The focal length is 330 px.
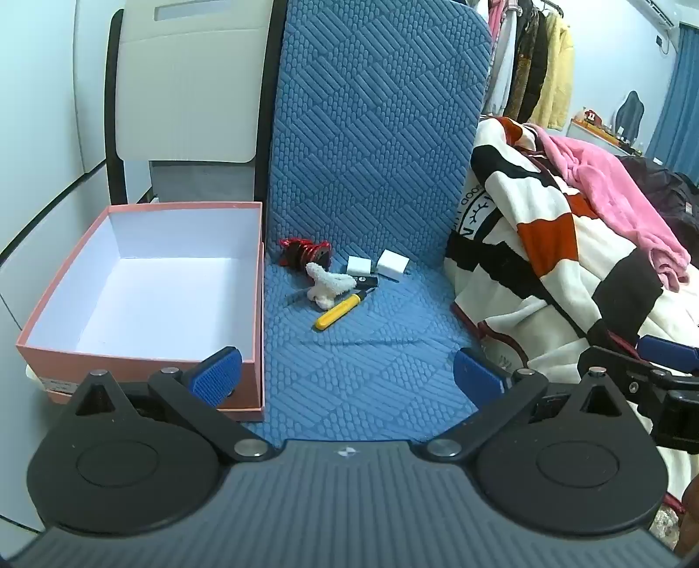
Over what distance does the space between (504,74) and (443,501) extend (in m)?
1.780

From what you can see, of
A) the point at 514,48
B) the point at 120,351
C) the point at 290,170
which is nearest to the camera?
the point at 120,351

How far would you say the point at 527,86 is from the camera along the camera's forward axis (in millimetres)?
1325

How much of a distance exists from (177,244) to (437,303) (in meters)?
0.494

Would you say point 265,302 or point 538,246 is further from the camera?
point 265,302

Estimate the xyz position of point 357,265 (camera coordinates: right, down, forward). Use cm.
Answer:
(1.2, -1.7, 60.2)

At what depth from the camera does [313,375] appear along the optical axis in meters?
0.428

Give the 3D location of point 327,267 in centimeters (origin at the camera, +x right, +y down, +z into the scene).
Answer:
(-4.1, -1.3, 59.3)

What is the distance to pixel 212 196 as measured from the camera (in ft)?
5.403

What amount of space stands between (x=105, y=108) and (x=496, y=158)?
2.495 ft

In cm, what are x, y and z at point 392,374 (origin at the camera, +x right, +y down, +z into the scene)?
(5.8, 14.0, 44.8)

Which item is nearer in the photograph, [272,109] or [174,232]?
[272,109]

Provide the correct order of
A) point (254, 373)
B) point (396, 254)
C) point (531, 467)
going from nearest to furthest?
point (531, 467)
point (254, 373)
point (396, 254)

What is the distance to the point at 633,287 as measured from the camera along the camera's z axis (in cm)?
31.7

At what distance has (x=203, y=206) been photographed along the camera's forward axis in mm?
528

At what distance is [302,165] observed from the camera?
21.04 inches

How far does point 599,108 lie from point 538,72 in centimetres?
129.8

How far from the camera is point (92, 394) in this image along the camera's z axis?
7.1 centimetres

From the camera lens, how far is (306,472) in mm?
53

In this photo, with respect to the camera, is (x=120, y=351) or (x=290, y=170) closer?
(x=120, y=351)

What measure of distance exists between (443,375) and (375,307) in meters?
0.166

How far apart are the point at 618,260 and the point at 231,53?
0.685 m

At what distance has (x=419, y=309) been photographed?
0.566 metres
